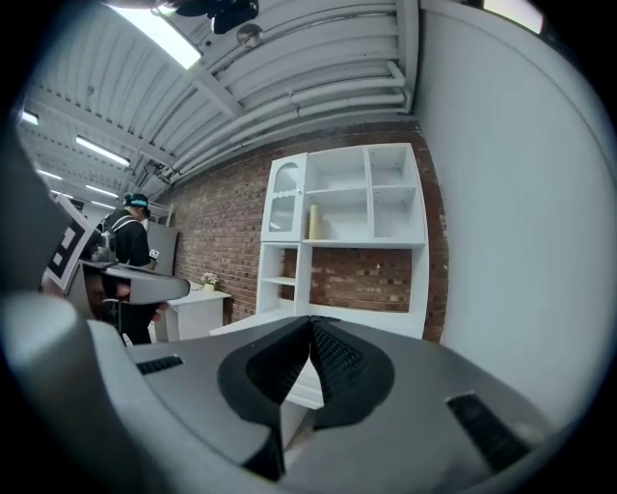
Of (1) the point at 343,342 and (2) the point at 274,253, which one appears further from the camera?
(2) the point at 274,253

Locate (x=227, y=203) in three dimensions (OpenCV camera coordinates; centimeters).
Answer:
(-102.8, -52.8, 164.1)

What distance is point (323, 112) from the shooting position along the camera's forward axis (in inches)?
44.63

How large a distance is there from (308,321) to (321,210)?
42.29 inches

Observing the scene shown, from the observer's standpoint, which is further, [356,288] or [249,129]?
[249,129]

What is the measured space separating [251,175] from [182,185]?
207.4 centimetres

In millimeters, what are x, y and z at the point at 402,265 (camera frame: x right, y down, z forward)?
(669, 147, 936)

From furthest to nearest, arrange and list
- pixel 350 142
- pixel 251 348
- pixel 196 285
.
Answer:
pixel 196 285, pixel 350 142, pixel 251 348

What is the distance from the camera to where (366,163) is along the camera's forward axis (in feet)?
2.674

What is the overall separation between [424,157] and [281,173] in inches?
48.62

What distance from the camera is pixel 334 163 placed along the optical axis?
3.312 feet

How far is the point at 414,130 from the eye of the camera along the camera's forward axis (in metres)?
1.006

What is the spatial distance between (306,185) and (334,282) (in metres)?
0.728

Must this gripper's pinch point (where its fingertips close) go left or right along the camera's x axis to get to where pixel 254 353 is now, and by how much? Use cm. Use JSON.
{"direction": "left", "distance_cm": 1.8}

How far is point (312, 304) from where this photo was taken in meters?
1.050

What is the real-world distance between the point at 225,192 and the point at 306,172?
133.8 centimetres

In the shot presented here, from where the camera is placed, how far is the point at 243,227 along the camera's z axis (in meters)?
1.474

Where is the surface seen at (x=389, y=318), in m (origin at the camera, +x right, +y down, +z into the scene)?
(0.556, 0.507, 0.866)

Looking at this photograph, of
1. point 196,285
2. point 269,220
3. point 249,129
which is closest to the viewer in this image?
point 269,220

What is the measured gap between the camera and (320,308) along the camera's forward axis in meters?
1.019

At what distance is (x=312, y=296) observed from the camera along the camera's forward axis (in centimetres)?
112.0

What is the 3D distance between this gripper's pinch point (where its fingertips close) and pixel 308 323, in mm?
10

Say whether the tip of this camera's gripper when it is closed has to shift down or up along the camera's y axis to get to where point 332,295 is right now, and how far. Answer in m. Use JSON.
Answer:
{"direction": "down", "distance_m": 0.333}

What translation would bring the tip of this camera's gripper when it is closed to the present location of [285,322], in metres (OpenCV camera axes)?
(-0.010, 0.002, -0.011)

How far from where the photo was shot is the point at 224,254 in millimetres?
1525

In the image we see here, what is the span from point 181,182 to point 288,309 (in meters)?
3.385

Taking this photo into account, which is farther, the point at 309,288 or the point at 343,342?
the point at 309,288
